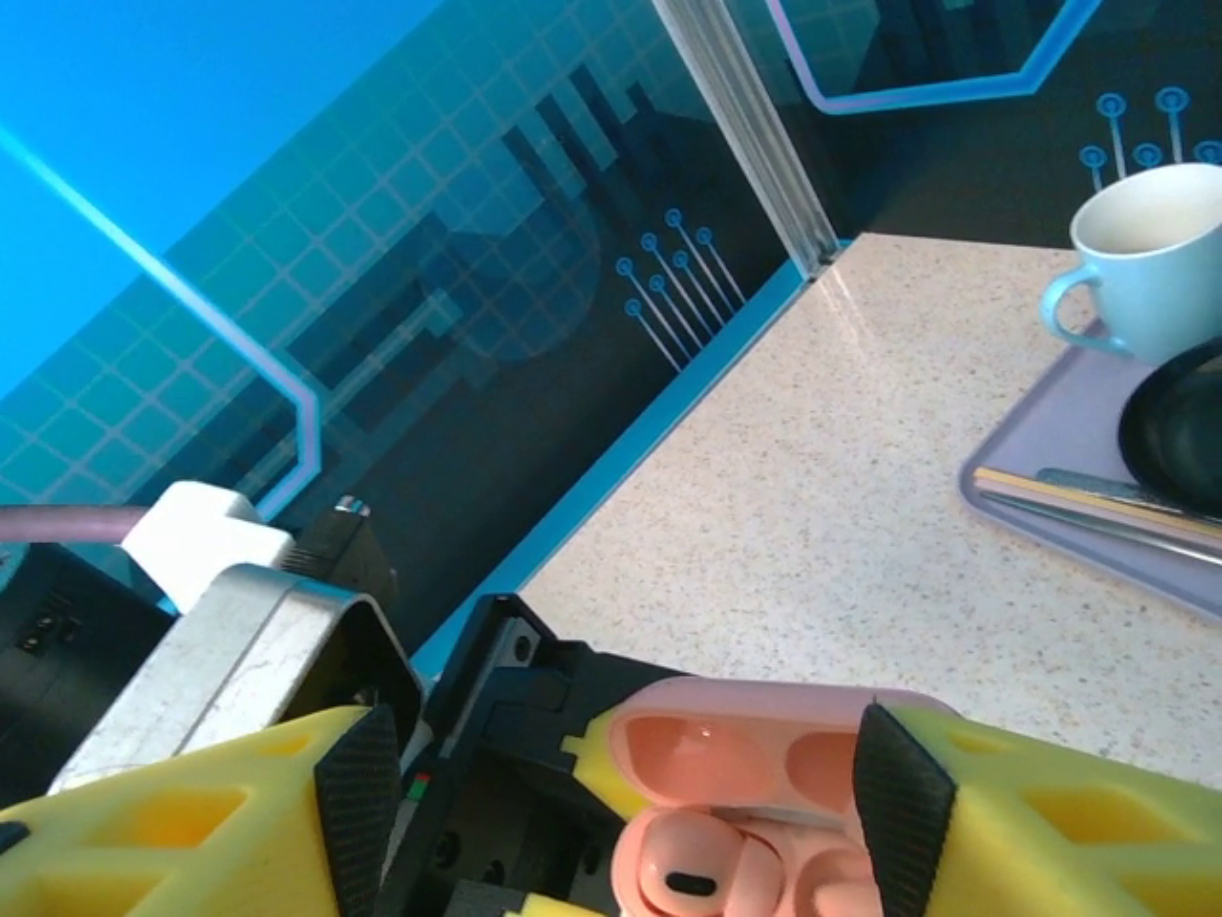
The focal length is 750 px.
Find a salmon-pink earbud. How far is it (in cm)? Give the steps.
Pixel: (701, 868)
Edges: (640, 863), (779, 863)
Span in pixels = 779 - 640 = 139 px
Actual span ≈ 2.3 cm
Distance = focal length × actual span / span in pixels = 750 × 2.3 / 139 = 12.4 cm
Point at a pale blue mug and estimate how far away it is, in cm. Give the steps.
Pixel: (1148, 234)
Edges: (1131, 176), (1131, 356)
Span in pixels = 356 - 176 = 180 px
Actual span ≈ 11.3 cm
Distance = focal length × actual span / span in pixels = 750 × 11.3 / 180 = 47.1 cm
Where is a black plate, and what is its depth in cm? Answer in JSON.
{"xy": [1173, 411], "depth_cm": 44.6}
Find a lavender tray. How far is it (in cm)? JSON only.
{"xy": [1062, 428], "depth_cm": 49.5}
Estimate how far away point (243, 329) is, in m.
0.605
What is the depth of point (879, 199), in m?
0.734
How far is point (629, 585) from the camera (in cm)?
64.4
